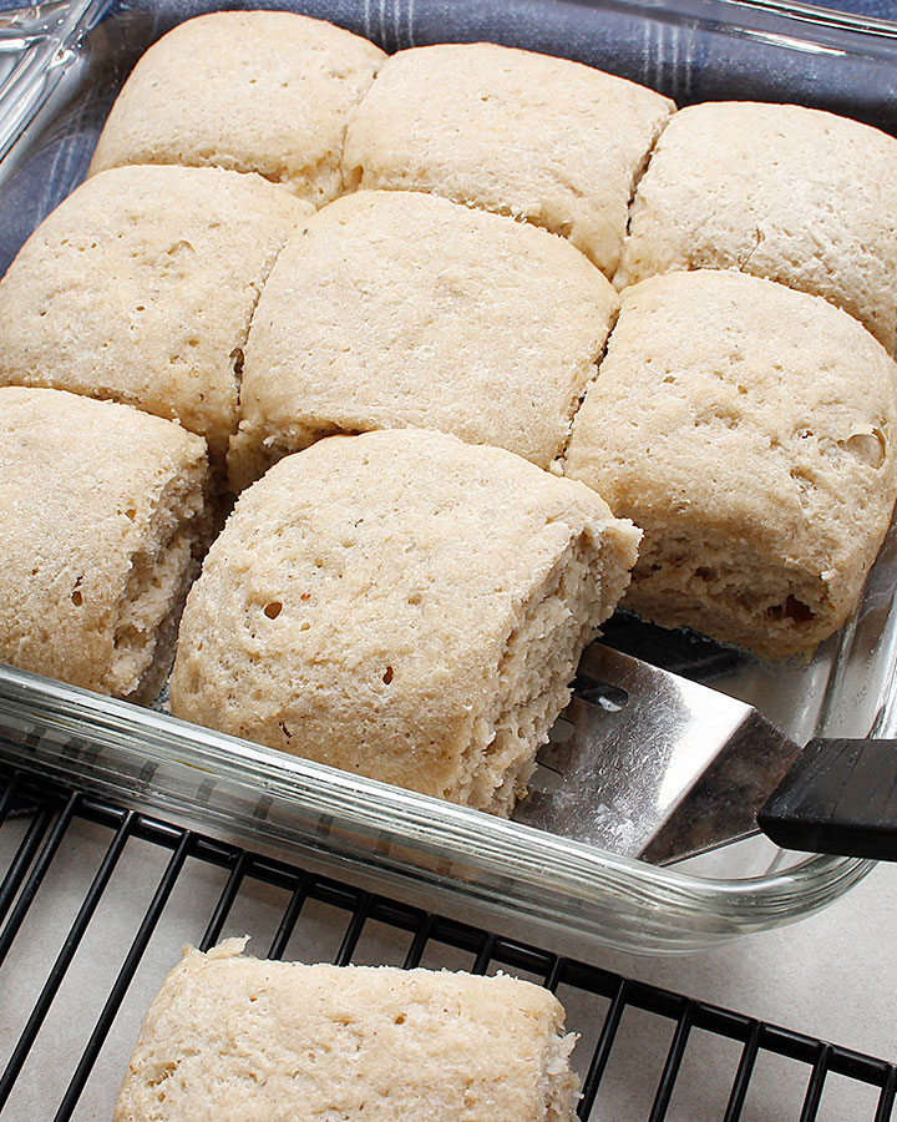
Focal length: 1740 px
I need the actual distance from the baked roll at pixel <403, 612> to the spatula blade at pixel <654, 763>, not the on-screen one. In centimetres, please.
5.6 cm
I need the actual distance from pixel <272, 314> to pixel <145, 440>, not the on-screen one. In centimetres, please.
3.5 cm
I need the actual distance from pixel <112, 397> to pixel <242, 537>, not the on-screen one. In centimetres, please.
4.6 cm
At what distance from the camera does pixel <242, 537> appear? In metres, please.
0.310 m
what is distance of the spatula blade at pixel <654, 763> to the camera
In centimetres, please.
31.4 cm
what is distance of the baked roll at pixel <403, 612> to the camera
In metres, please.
0.294 m
